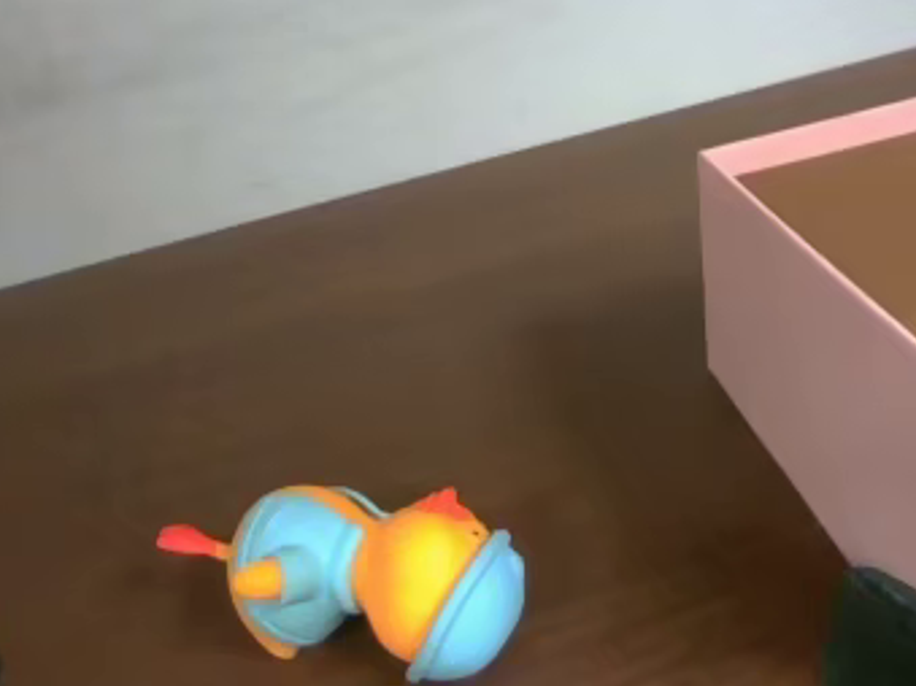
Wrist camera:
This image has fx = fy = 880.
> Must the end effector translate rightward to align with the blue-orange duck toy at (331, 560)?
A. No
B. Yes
A
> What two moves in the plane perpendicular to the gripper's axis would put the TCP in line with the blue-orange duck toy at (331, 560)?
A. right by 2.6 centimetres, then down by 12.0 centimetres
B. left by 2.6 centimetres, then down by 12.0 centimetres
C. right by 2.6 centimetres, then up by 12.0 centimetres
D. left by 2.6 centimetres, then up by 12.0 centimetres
B
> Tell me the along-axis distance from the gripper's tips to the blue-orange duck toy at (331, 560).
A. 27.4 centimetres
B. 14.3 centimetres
B
